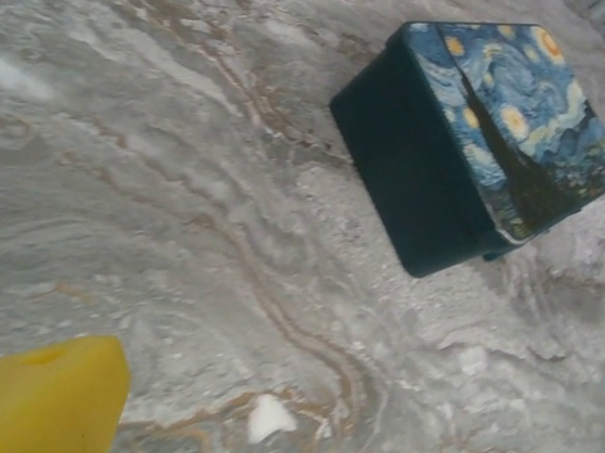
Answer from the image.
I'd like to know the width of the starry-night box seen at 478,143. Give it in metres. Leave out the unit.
0.125

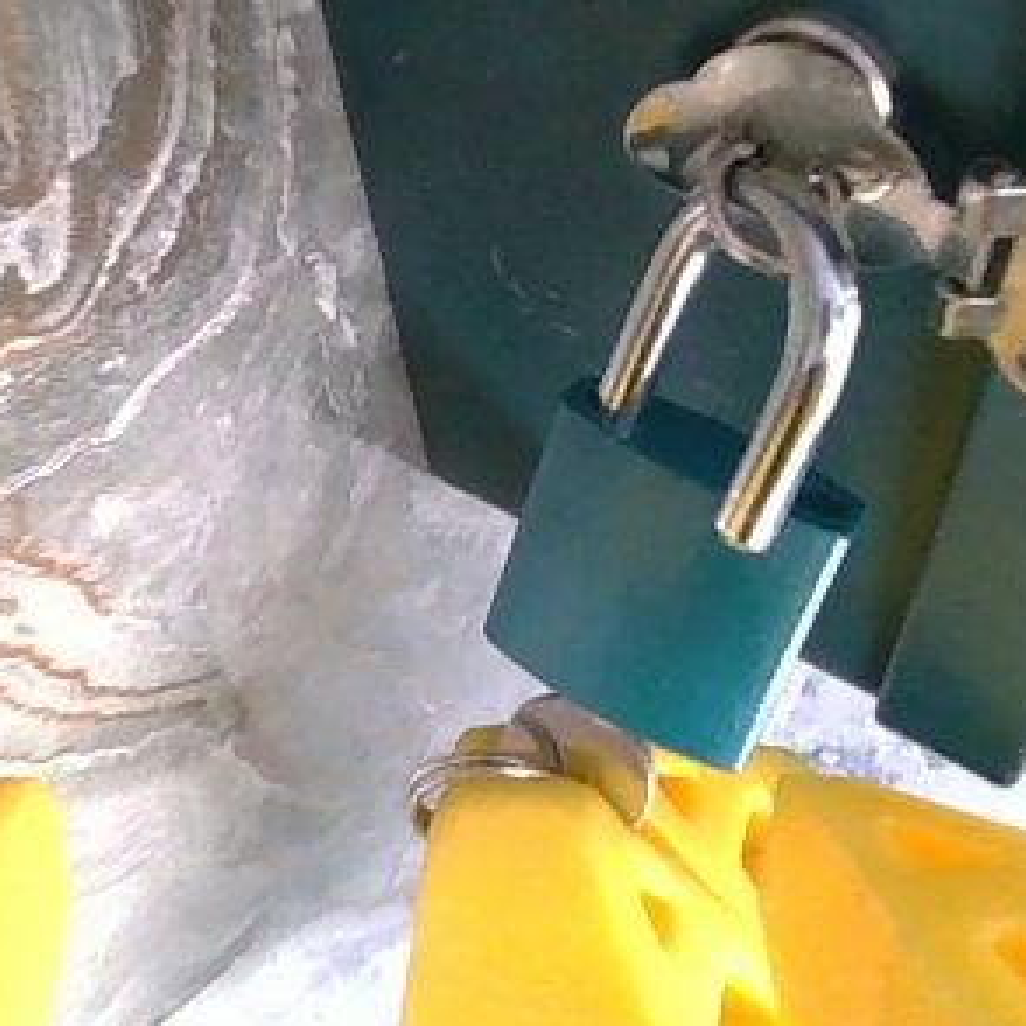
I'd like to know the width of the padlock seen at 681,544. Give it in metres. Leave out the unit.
0.024

